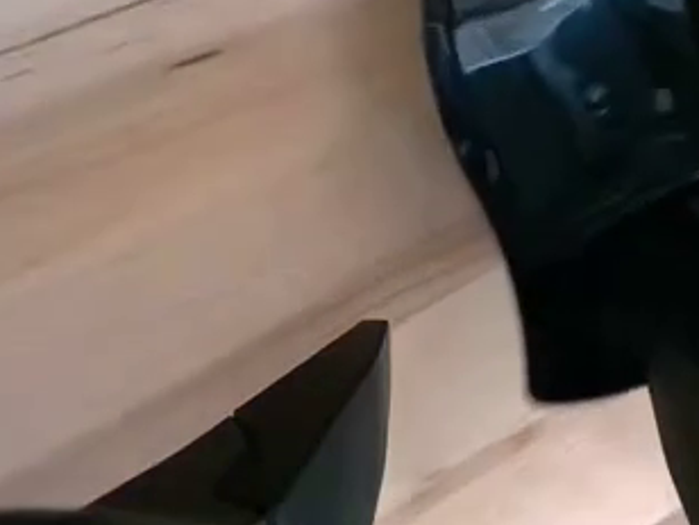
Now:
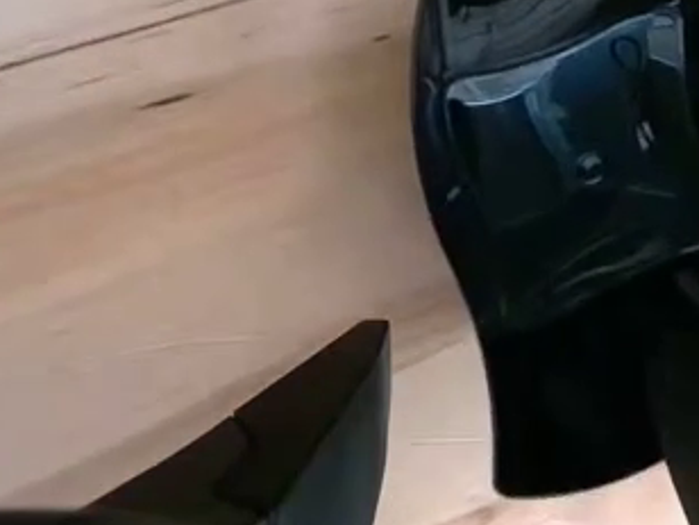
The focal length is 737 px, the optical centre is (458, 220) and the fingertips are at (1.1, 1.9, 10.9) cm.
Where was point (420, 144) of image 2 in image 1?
[437, 86]
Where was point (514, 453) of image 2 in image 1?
[544, 375]
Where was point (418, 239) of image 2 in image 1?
[441, 177]
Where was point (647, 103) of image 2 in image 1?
[649, 29]
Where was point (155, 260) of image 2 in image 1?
[193, 210]
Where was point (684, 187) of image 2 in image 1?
[689, 110]
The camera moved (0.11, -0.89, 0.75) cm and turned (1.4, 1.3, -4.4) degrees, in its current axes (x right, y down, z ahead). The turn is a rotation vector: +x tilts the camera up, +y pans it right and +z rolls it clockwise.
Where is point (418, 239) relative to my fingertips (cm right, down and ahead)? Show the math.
Match in image 1: (441, 177)
Lens distortion: small
Corrected for the turn = (441, 177) rotated by (-1.4, -1.3, 4.4) degrees = (427, 193)
Disparity in y = 193 - 239 = -46 px
Pixels from centre = 193 - 220 = -27 px
Depth = (focal length × move down - pixels from centre × move ahead) / disparity = (737 × (-0.89) - (-27) × 0.75) / (-46) = (-655.93 - (-20.25)) / (-46) = -635.68 / (-46) = 13.8 cm
Right of the camera = (x - centre x) × depth / focal length = (418 - 458) × 13.8 / 737 = -0.7 cm
Down from the camera = (y - centre y) × depth / focal length = (239 - 220) × 13.8 / 737 = 0.4 cm
From the fingertips = (right, down, depth) - fingertips = (-0.7, 0.4, 13.8) - (1.1, 1.9, 10.9) = (-1.8, -1.5, 2.9) cm
Between the fingers? no
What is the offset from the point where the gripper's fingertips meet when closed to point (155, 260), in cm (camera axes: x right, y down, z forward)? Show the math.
Match in image 1: (193, 210)
Lens distortion: small
Corrected for the turn = (193, 210) rotated by (-1.4, -1.3, 4.4) degrees = (175, 207)
Disparity in y = 207 - 260 = -53 px
Pixels from centre = 207 - 220 = -13 px
Depth = (focal length × move down - pixels from centre × move ahead) / disparity = (737 × (-0.89) - (-13) × 0.75) / (-53) = (-655.93 - (-9.75)) / (-53) = -646.18 / (-53) = 12.2 cm
Right of the camera = (x - centre x) × depth / focal length = (155 - 458) × 12.2 / 737 = -5.0 cm
Down from the camera = (y - centre y) × depth / focal length = (260 - 220) × 12.2 / 737 = 0.7 cm
From the fingertips = (right, down, depth) - fingertips = (-5.0, 0.7, 12.2) - (1.1, 1.9, 10.9) = (-6.1, -1.2, 1.3) cm
Between the fingers? no
